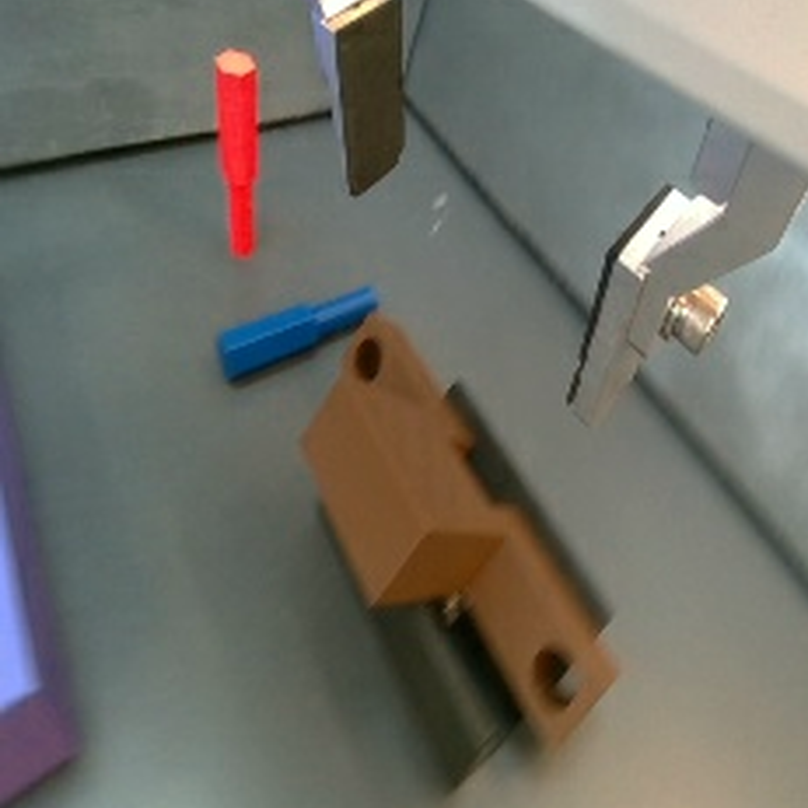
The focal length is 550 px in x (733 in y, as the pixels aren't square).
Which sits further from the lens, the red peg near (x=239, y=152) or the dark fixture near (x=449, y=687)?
The red peg sits farther back.

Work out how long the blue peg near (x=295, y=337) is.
Best guess, 3.9 inches.

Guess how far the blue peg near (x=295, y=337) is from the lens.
Maybe 12.8 inches.

